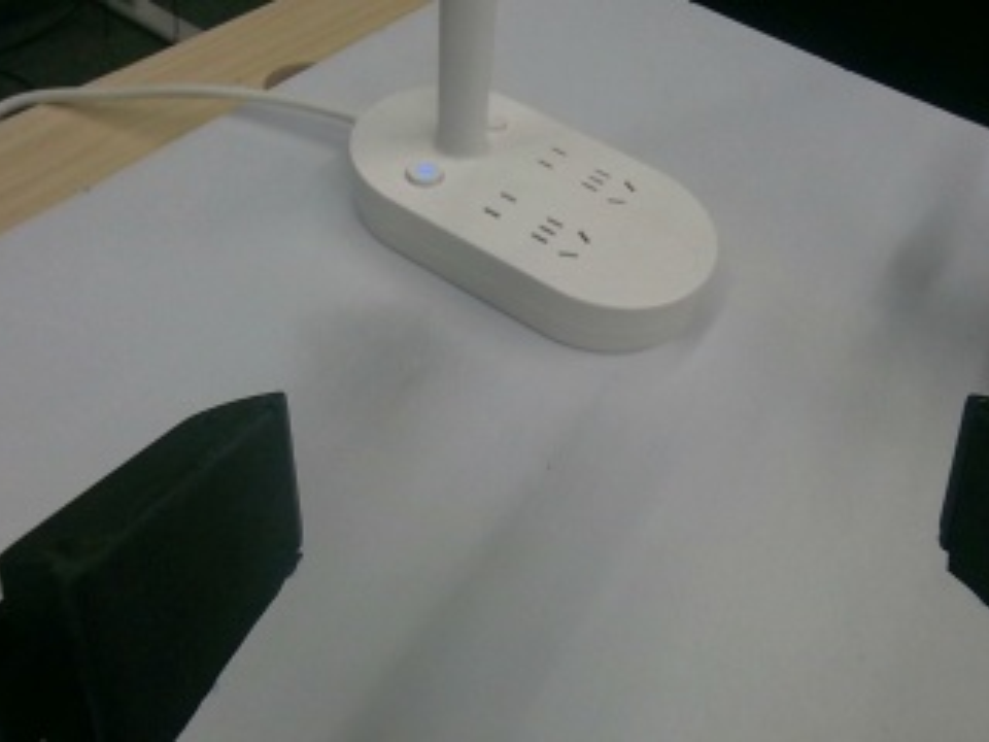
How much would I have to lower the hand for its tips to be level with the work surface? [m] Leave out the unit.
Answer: 0.133
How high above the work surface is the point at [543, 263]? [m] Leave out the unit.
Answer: 0.031
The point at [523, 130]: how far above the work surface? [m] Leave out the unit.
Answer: 0.030
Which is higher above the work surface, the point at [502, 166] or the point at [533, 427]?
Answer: point at [502, 166]
